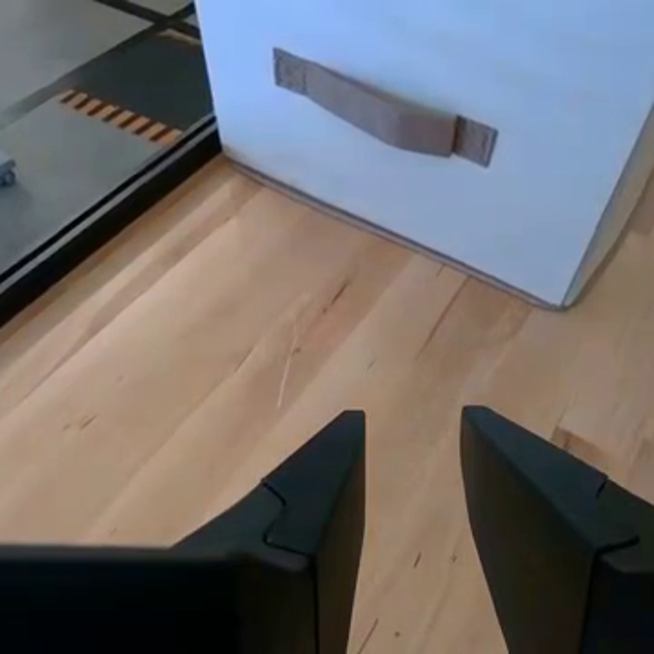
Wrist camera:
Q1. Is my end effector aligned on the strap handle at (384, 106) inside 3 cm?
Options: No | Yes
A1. No

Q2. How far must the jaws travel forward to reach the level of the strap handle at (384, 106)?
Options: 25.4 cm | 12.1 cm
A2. 25.4 cm

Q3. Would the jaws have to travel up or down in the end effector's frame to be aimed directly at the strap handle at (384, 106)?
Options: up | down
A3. up

